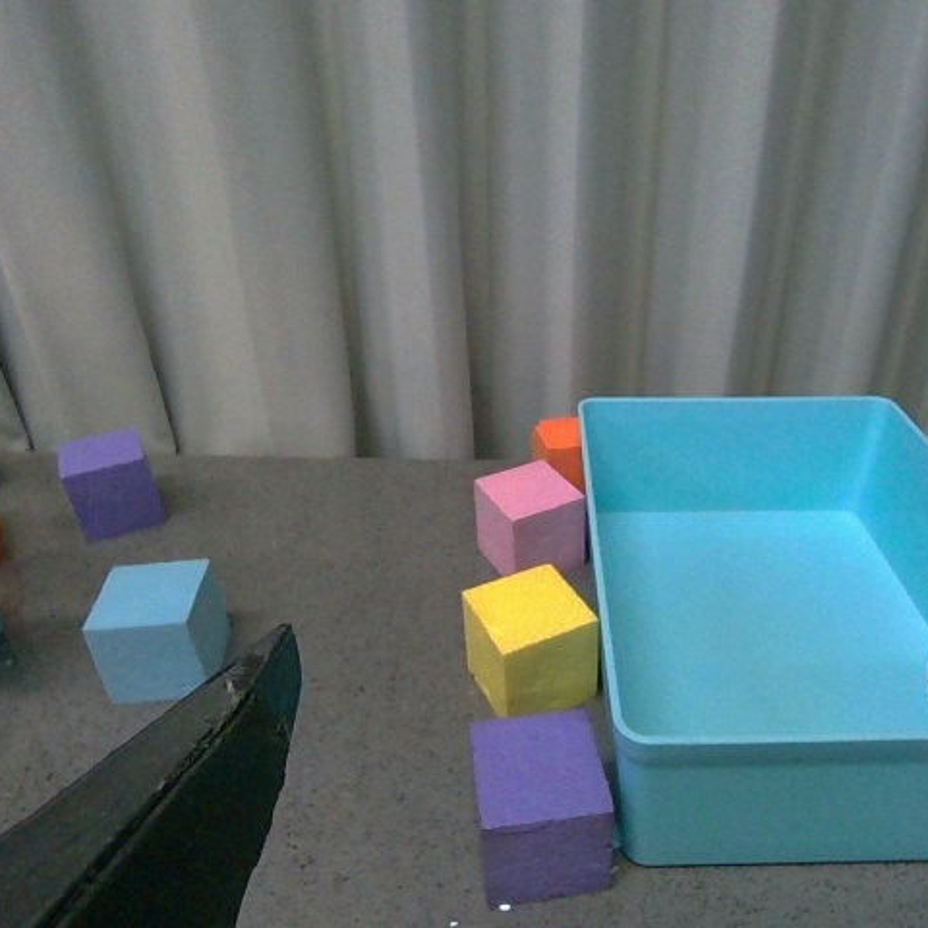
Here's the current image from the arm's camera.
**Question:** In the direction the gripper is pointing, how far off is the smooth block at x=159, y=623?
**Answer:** 254 mm

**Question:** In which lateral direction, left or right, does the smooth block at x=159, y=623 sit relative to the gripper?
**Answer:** left

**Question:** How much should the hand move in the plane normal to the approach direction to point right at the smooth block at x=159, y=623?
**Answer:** left 221 mm, down 219 mm

